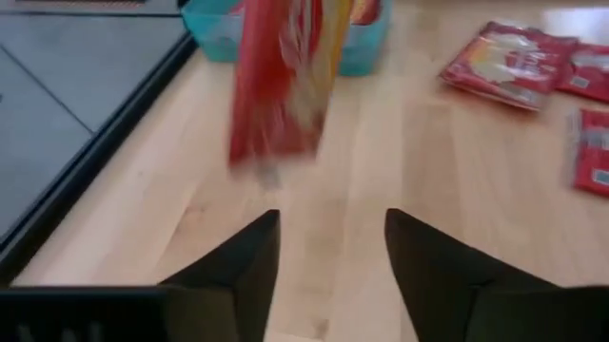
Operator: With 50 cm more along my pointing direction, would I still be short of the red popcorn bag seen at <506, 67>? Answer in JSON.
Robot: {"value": false}
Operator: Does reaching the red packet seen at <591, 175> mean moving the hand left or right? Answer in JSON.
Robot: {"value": "right"}
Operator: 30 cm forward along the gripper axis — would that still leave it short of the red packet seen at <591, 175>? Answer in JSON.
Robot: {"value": false}
